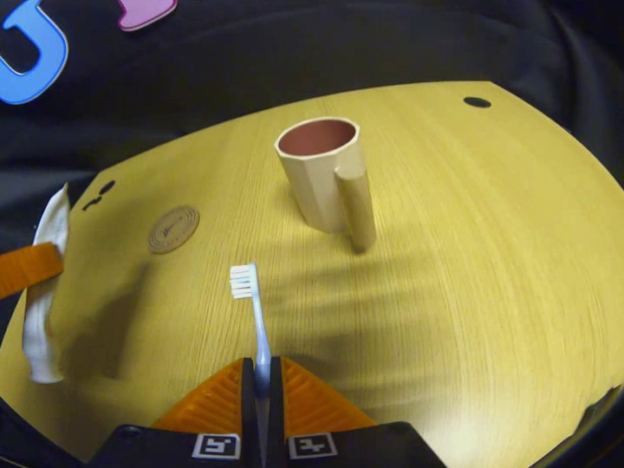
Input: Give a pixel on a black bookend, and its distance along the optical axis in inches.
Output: I don't see the black bookend anywhere in the frame.
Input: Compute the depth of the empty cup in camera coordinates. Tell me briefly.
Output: The camera sees the empty cup at a depth of 8.6 inches.
